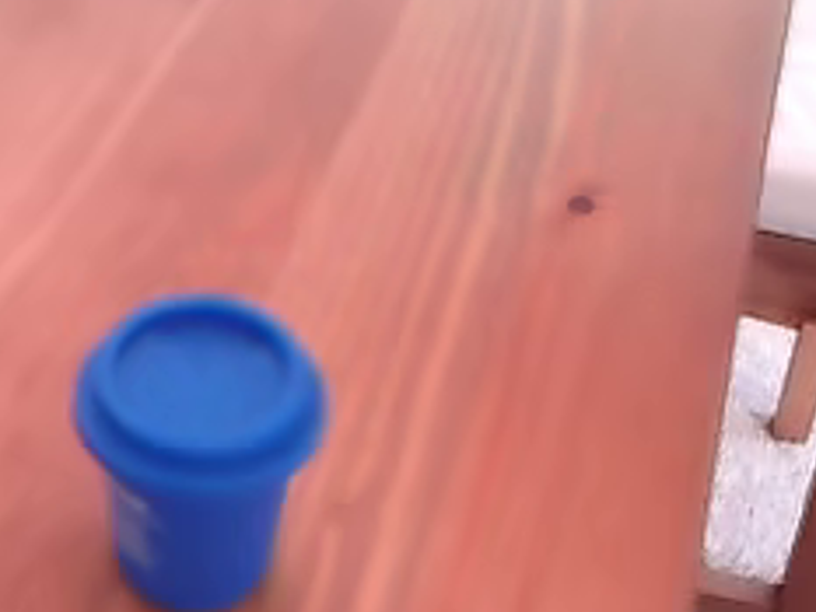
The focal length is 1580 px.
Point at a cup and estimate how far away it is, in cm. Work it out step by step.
Pixel: (201, 407)
Endpoints: (131, 581), (242, 301)
Span in the image = √((242 − 131)² + (581 − 301)²) = 301 px
Real span ≈ 4.7 cm
Depth = focal length × real span ÷ span in the image = 1580 × 4.7 ÷ 301 = 24.7 cm
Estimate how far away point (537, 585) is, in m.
0.255
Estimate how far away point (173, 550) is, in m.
0.234
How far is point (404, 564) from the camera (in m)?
0.257
